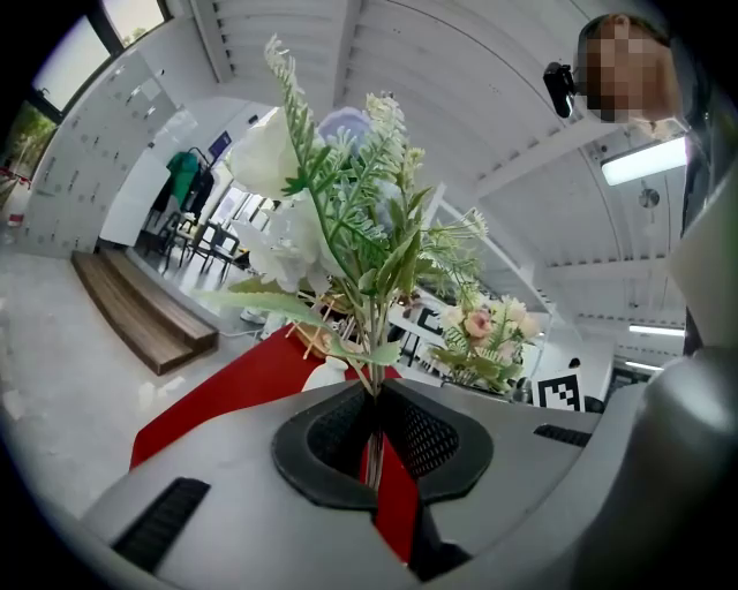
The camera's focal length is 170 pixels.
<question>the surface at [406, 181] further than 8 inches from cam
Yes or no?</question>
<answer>no</answer>
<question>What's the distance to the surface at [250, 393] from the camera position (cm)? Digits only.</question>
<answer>23.7</answer>
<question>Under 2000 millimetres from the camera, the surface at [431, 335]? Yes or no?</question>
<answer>yes</answer>
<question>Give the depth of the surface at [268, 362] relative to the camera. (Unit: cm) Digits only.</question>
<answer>36.3</answer>
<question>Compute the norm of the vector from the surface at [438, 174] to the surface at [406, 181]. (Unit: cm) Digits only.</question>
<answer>221.6</answer>
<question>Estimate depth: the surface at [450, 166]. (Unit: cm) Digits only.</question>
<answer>163.3</answer>
